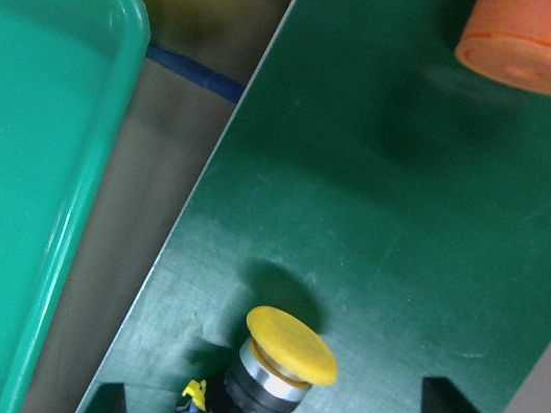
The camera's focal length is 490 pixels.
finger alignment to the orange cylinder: Right 2.7 inches; up 4.3 inches.
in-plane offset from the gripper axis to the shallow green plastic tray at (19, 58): Left 4.8 inches; up 5.0 inches.
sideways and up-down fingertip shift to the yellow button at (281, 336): Right 0.2 inches; up 0.4 inches.
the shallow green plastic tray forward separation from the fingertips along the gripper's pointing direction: 3.9 inches.
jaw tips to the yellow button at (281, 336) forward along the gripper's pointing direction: 0.8 inches.
